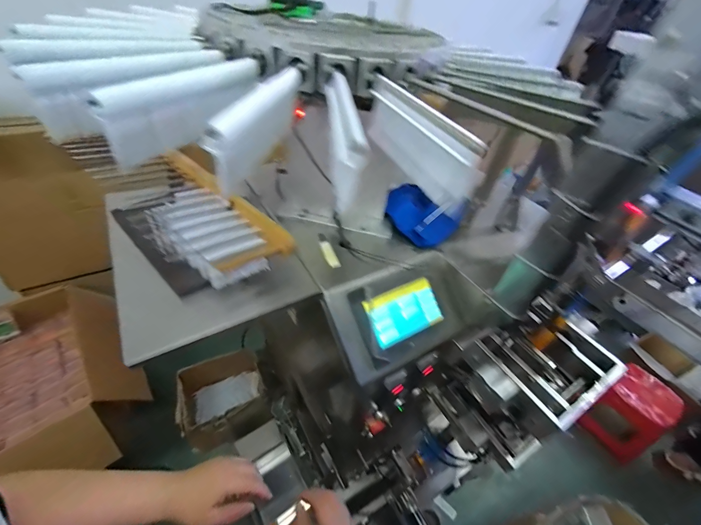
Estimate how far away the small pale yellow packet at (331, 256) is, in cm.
60.8
